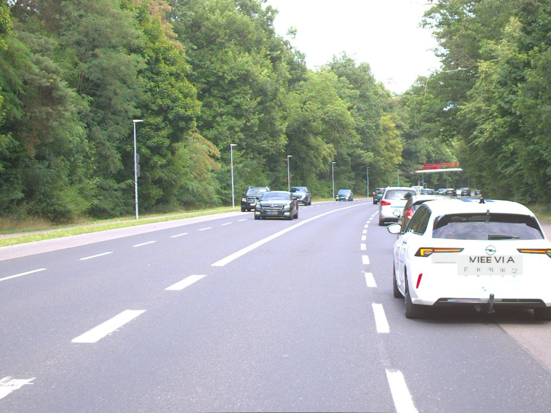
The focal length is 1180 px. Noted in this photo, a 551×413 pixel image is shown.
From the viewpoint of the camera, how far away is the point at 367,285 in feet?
61.7

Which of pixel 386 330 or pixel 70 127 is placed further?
pixel 70 127

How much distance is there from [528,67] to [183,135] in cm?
2430

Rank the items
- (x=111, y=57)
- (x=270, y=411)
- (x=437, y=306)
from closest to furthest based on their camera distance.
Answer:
(x=270, y=411)
(x=437, y=306)
(x=111, y=57)

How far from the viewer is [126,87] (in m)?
64.7

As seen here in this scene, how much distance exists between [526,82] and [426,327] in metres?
49.2

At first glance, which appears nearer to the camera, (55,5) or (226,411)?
(226,411)

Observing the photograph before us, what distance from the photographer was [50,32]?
53.5m

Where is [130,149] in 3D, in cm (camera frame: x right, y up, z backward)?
(-905, 353, -7347)

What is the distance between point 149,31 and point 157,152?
8850 millimetres

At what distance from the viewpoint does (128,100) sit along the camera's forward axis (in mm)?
66066

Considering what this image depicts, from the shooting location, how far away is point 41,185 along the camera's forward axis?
54.4m

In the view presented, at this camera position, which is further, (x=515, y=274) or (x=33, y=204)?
(x=33, y=204)

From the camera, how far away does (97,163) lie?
6383 cm

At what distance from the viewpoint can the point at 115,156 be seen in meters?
72.6

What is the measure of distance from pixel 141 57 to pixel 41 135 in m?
13.6

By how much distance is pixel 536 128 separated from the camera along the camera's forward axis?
5763cm

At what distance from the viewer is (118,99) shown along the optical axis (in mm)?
67822

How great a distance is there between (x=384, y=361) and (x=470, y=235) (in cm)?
253

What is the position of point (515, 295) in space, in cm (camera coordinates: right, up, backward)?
(252, -93, -1239)

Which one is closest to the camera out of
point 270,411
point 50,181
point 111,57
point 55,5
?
point 270,411

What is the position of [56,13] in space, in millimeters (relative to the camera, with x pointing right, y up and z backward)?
(-9466, 8312, -51142)

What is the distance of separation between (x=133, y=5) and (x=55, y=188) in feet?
68.7
